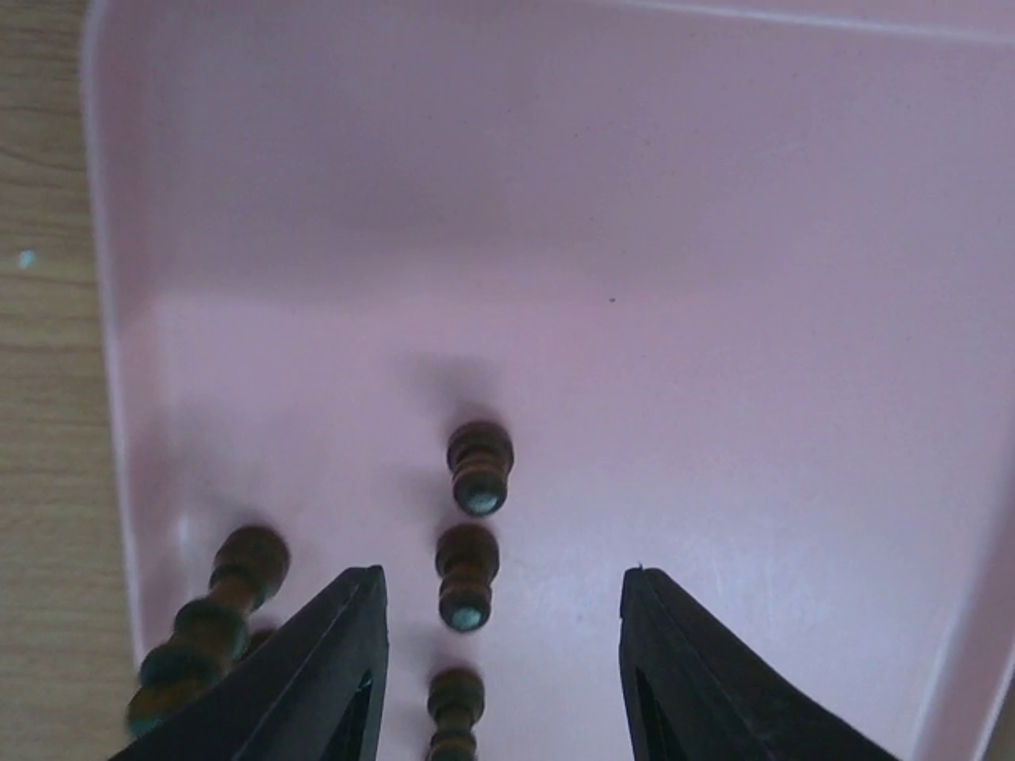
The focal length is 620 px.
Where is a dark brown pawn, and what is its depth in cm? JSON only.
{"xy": [467, 563], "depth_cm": 14.5}
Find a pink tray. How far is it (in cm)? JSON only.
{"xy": [695, 238], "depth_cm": 13.8}
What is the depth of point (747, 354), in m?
0.145
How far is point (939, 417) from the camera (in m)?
0.150
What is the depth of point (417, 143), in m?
0.131
